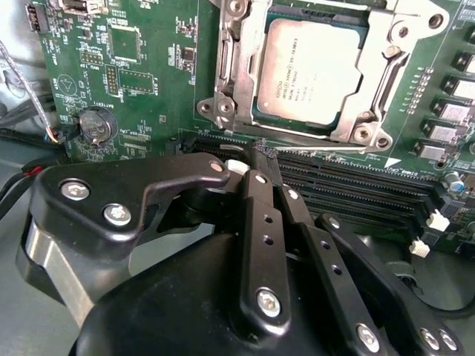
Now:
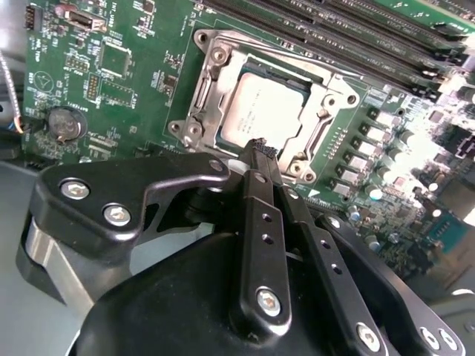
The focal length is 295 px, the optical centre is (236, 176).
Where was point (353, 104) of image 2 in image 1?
[440, 28]
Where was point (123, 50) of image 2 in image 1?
[131, 30]
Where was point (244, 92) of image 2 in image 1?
[276, 46]
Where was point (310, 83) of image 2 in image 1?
[367, 12]
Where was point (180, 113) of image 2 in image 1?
[207, 89]
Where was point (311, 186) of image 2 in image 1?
[387, 154]
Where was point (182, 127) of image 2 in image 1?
[212, 107]
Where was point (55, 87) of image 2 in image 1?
[78, 88]
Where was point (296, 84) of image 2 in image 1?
[347, 18]
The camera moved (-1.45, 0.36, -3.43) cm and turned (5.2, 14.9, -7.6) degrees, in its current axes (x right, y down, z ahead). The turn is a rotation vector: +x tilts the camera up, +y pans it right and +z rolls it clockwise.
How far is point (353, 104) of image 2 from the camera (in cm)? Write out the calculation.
In image 1: (440, 28)
Lens distortion: small
Corrected for the turn = (440, 28) rotated by (-5.2, -14.9, 7.6) degrees = (350, 95)
Disparity in y = 95 - 104 = -9 px, too small to triangulate
Estimated depth ≈ 17.6 cm
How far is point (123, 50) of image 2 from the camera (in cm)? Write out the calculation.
In image 1: (131, 30)
Lens distortion: small
Corrected for the turn = (131, 30) rotated by (-5.2, -14.9, 7.6) degrees = (63, 27)
Disparity in x = 63 - 123 = -60 px
Pixels from centre = 63 - 236 = -173 px
Depth = (focal length × move right - pixels from centre × move ahead) / disparity = (295 × (-1.45) - (-173) × (-3.43)) / (-60) = (-427.75 - 593.39) / (-60) = -1021.14 / (-60) = 17.0 cm
